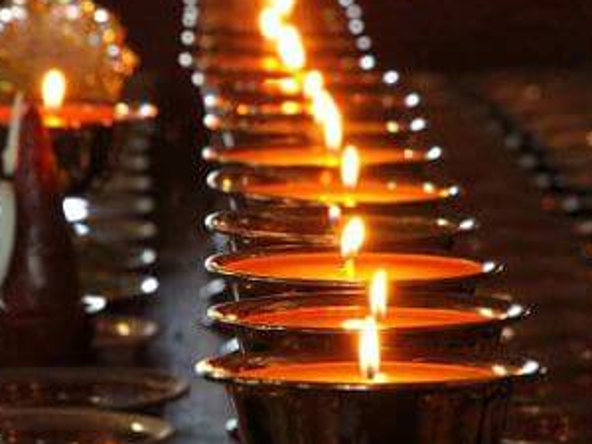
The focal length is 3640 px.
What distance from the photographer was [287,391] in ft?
7.24

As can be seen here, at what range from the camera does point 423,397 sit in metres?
2.19

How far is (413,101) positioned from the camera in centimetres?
405

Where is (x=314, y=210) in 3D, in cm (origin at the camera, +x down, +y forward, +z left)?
(-1, 286, -1)

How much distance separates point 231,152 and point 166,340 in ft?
2.03

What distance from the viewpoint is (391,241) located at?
2.75 meters

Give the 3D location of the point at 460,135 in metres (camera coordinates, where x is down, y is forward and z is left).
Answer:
(-0.14, 5.90, -0.27)

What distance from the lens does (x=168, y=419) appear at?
3.46 meters

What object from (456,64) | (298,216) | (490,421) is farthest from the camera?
(456,64)

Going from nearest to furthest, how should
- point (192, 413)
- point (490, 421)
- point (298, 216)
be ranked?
point (490, 421) → point (298, 216) → point (192, 413)

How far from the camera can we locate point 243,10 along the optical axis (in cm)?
617

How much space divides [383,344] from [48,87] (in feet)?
6.15

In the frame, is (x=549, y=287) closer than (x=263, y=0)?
Yes

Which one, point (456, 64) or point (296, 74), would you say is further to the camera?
point (456, 64)

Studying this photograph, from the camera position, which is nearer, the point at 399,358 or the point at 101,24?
the point at 399,358

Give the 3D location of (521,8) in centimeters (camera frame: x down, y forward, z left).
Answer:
(-49, 846, -52)

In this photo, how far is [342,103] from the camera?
3987 millimetres

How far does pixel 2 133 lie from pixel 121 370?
100cm

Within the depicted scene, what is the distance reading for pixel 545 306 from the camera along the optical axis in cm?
382

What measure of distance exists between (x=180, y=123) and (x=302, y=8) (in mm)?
1461

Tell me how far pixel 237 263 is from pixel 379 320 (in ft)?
0.98

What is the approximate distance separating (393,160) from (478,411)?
1.09 metres

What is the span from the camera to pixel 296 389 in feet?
7.22
